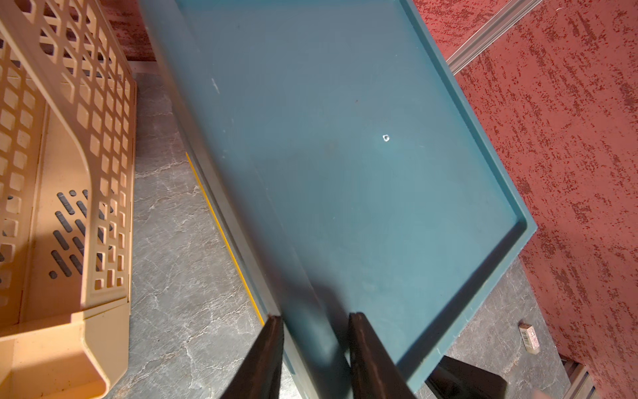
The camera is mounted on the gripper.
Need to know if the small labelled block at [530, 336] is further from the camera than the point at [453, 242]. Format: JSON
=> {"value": true}
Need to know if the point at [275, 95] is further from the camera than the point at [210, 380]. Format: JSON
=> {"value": false}
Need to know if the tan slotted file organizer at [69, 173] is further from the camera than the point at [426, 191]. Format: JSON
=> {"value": true}
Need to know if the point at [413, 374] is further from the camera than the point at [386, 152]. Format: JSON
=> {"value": false}
